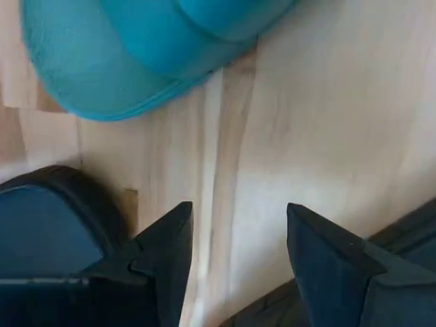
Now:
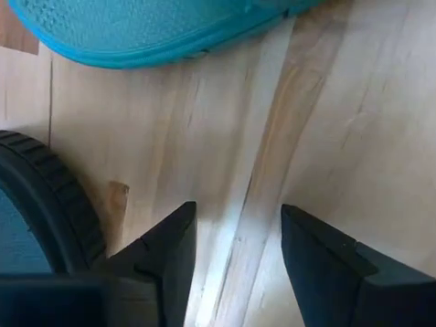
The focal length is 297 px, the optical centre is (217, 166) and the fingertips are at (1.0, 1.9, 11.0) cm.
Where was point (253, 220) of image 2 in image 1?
[223, 197]
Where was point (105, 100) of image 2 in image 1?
[114, 138]
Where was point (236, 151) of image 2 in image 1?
[202, 158]
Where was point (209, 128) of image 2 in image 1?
[182, 146]
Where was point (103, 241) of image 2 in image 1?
[127, 231]
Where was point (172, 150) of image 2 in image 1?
[162, 163]
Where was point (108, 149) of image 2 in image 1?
[122, 168]
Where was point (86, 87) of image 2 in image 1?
[101, 131]
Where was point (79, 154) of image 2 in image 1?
[103, 174]
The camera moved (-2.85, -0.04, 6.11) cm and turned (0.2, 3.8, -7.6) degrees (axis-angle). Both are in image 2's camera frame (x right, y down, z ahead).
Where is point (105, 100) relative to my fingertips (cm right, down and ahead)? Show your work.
Same point in image 1: (114, 138)
Lens distortion: small
Corrected for the turn = (114, 138) rotated by (-0.2, -3.8, 7.6) degrees = (96, 123)
Parallax in y = 123 - 100 = 23 px
Pixels from centre = 123 - 166 = -43 px
Depth = (focal length * move down - pixels from centre * move ahead) / parallax = (297 * (-0.04) - (-43) * 6.11) / 23 = (-11.88 - (-262.73)) / 23 = 250.85 / 23 = 10.9 cm
Right of the camera = (x - centre x) * depth / focal length = (105 - 217) * 10.9 / 297 = -4.1 cm
Down from the camera = (y - centre y) * depth / focal length = (100 - 166) * 10.9 / 297 = -2.4 cm
From the fingertips = (right, down, depth) - fingertips = (-4.1, -2.4, 10.9) - (1.0, 1.9, 11.0) = (-5.1, -4.3, -0.1) cm
Would closing now pinch that exact spot? no
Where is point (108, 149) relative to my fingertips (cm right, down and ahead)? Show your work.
Same point in image 1: (122, 168)
Lens distortion: small, but the point shifts too little to triangulate reliably
Depth by eye: about 11.8 cm
Right of the camera = (x - centre x) * depth / focal length = (108 - 217) * 11.8 / 297 = -4.3 cm
Down from the camera = (y - centre y) * depth / focal length = (149 - 166) * 11.8 / 297 = -0.7 cm
From the fingertips = (right, down, depth) - fingertips = (-4.3, -0.7, 11.8) - (1.0, 1.9, 11.0) = (-5.3, -2.6, 0.8) cm
Would closing now pinch that exact spot? no
